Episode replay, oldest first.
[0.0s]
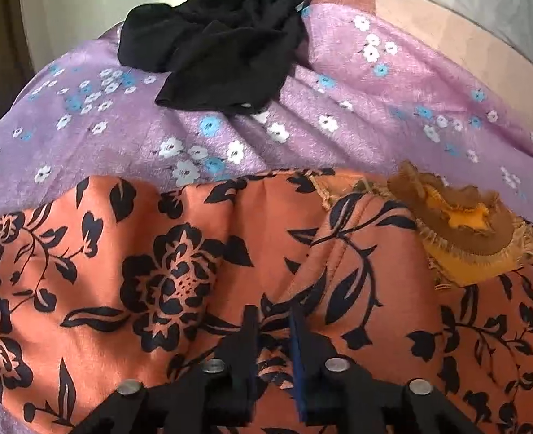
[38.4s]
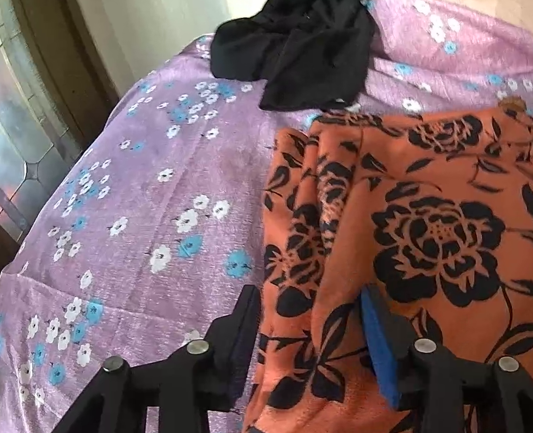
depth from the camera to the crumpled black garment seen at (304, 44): 0.33 m.
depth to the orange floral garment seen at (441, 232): 0.13 m.
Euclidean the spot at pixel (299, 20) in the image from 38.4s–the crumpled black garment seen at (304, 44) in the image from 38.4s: 0.14 m.
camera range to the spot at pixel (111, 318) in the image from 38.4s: 0.20 m.
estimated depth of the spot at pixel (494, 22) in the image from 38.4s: 0.26 m.
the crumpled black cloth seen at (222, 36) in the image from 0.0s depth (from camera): 0.27 m.
